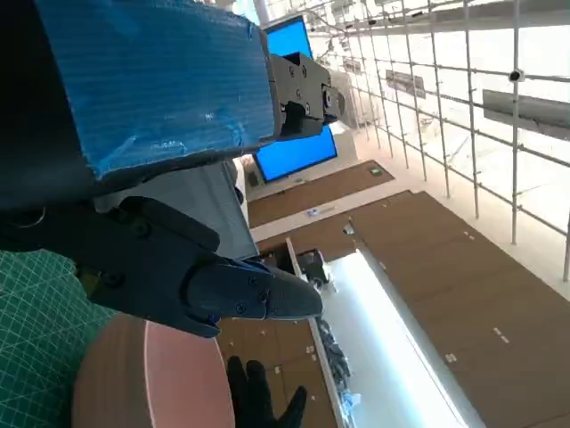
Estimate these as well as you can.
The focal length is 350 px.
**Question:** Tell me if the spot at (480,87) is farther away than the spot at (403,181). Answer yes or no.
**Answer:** No.

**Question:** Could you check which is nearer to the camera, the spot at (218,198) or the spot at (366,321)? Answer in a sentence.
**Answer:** Of the spot at (218,198) and the spot at (366,321), the one in front from the camera's view is the spot at (218,198).

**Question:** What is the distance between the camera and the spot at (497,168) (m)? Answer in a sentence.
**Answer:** Measured from the camera, the spot at (497,168) is 3.53 m away.

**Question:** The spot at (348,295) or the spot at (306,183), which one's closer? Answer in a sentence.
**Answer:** Of the spot at (348,295) and the spot at (306,183), the one nearer the lens is the spot at (348,295).

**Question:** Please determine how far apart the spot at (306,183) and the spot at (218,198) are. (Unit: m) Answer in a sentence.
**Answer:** Between the spot at (306,183) and the spot at (218,198), the distance is 4.26 m.

